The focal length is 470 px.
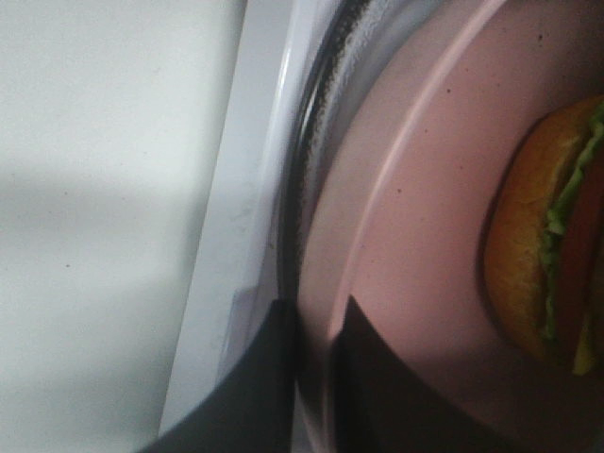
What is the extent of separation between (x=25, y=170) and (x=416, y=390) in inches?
5.14

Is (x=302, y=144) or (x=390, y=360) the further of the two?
(x=302, y=144)

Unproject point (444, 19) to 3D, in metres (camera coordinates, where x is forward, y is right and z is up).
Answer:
(0.095, 0.028, 0.038)

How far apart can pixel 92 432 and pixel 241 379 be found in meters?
0.125

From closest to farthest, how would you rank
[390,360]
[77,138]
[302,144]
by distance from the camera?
[390,360]
[302,144]
[77,138]

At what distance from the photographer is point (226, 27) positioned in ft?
0.556

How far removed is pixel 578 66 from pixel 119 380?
0.616 ft

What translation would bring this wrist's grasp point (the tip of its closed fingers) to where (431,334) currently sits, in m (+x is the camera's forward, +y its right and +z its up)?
(0.029, 0.041, -0.008)

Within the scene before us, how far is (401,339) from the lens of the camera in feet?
0.464

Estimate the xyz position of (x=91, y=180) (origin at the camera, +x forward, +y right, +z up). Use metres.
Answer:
(0.156, -0.069, 0.010)

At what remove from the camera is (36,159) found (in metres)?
0.146

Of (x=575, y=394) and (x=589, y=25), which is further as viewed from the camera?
(x=575, y=394)

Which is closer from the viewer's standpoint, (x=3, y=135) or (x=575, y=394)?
(x=3, y=135)

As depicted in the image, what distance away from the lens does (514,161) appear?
154 mm

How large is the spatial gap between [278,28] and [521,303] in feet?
0.360

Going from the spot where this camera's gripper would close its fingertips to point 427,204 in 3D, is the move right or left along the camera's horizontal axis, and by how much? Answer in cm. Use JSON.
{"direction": "right", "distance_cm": 3.6}

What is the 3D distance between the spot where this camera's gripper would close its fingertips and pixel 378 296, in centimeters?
2.6

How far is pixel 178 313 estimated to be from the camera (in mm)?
183

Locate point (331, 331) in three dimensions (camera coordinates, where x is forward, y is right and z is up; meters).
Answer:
(0.094, 0.006, -0.024)

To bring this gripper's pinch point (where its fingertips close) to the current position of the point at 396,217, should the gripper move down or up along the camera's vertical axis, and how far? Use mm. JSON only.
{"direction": "up", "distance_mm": 29}

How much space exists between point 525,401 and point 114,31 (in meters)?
0.186

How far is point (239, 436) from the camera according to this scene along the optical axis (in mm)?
62

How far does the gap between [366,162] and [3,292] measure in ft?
0.399

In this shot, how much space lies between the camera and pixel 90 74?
0.492 ft

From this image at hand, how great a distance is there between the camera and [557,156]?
0.142 metres

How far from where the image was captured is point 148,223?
16.9cm

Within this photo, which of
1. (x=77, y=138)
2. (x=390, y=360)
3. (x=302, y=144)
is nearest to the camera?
(x=390, y=360)
